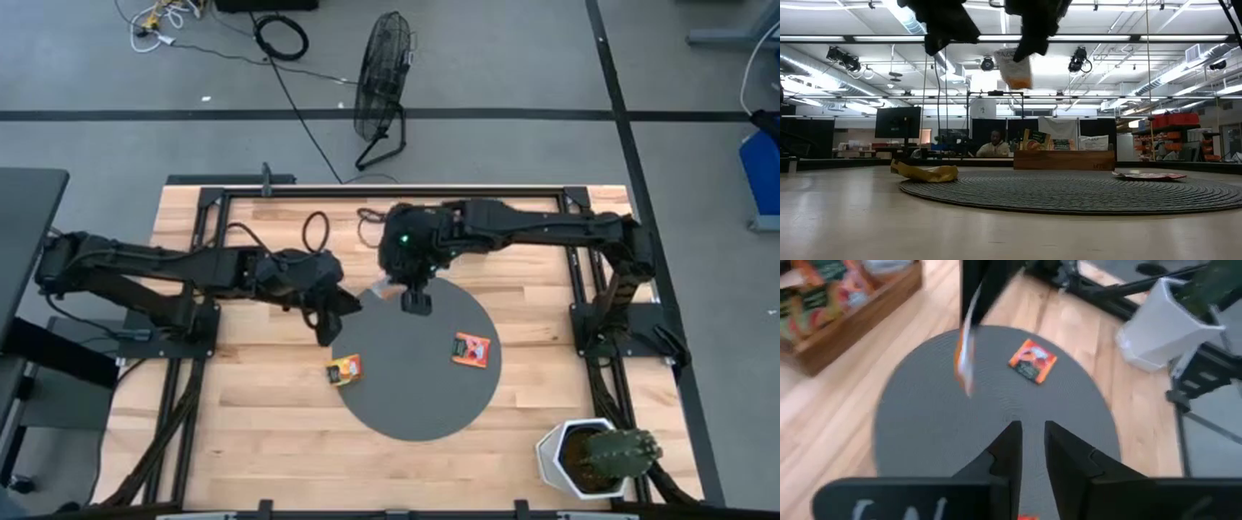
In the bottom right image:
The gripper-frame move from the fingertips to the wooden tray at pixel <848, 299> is 0.242 metres left, 0.066 metres up and 0.252 metres forward.
